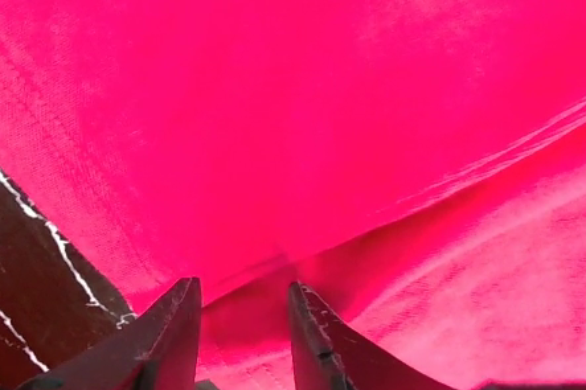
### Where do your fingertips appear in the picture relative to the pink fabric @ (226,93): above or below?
below

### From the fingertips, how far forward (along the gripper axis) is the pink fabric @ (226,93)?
3.2 centimetres

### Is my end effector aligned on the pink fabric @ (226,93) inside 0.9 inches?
no

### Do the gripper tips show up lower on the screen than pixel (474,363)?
no

